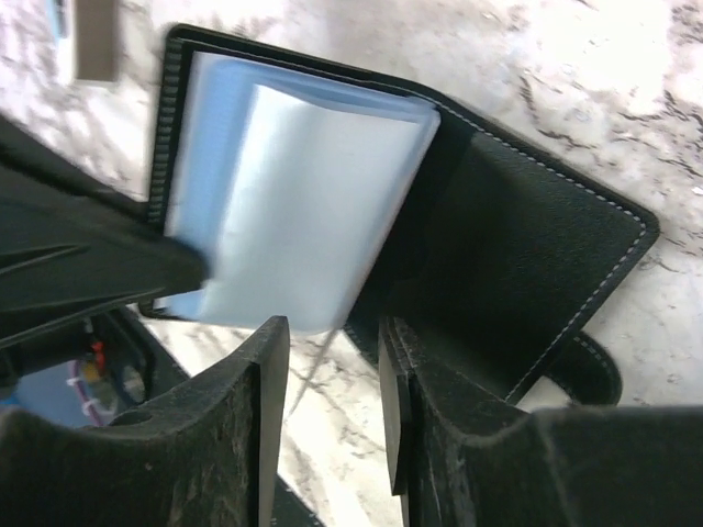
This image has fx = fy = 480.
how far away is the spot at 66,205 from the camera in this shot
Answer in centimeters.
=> 13.6
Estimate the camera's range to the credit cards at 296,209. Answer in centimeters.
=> 14.6
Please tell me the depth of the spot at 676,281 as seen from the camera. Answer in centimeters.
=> 13.1
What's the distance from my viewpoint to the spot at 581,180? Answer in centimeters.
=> 13.5
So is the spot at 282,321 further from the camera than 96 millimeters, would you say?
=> Yes.
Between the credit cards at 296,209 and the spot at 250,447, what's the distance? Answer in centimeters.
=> 7.7
